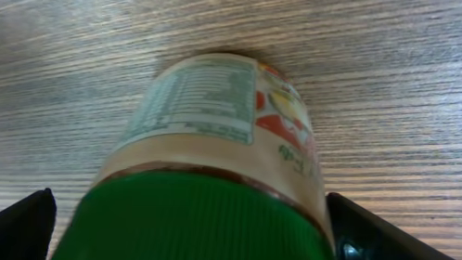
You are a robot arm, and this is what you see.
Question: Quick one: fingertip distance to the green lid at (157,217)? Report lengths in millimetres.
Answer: 43 mm

